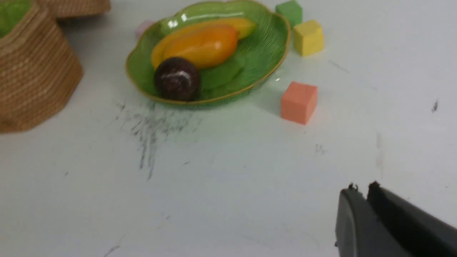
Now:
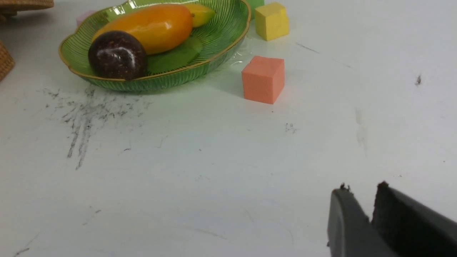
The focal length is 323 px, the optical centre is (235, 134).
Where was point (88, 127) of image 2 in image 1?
[154, 140]
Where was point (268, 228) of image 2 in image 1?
[299, 238]
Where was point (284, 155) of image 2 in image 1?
[314, 176]
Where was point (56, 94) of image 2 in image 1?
[123, 106]
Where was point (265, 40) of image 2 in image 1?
[300, 55]
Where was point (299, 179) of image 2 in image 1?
[326, 198]
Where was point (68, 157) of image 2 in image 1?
[140, 168]
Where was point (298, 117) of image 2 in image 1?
[327, 140]
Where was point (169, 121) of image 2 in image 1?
[218, 137]
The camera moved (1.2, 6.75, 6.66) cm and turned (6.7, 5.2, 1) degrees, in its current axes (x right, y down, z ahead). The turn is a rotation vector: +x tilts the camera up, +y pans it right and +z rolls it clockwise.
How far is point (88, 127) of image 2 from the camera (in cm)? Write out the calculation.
Same point in image 1: (154, 140)
Lens distortion: small
Without the rotation = (154, 140) rotated by (-6.7, -5.2, -1) degrees = (122, 180)
Shift in y = 180 - 127 = 53 px
Pixels from centre = 180 - 134 = 46 px
Depth = (focal length * move down - pixels from centre * move ahead) / shift = (323 * 6.75 - 46 * 6.66) / 53 = (2180.25 - 306.36) / 53 = 1873.89 / 53 = 35.4 cm
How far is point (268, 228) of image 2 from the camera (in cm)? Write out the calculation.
Same point in image 1: (299, 238)
Lens distortion: small
Without the rotation = (299, 238) rotated by (-6.7, -5.2, -1) degrees = (273, 279)
Shift in y = 279 - 228 = 51 px
Pixels from centre = 279 - 134 = 145 px
Depth = (focal length * move down - pixels from centre * move ahead) / shift = (323 * 6.75 - 145 * 6.66) / 51 = (2180.25 - 965.7) / 51 = 1214.55 / 51 = 23.8 cm
